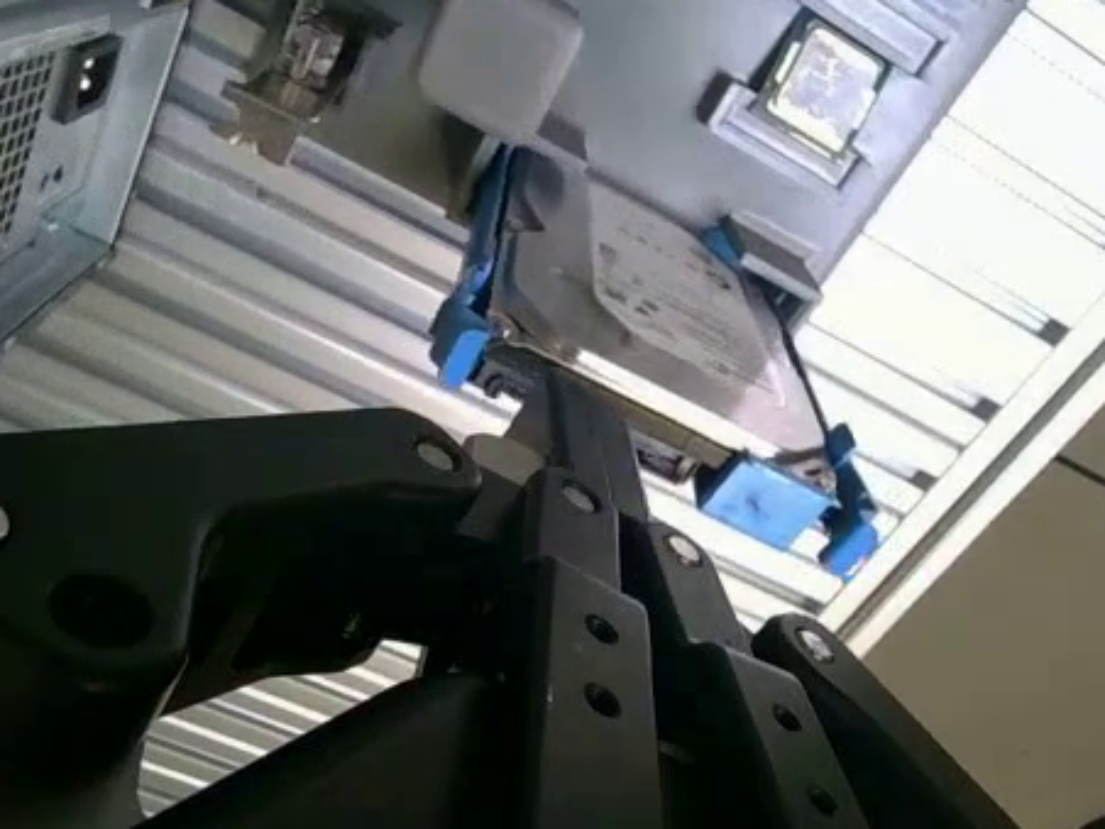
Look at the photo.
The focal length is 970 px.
* **the processor chip aperture needed:** 3.4 cm.
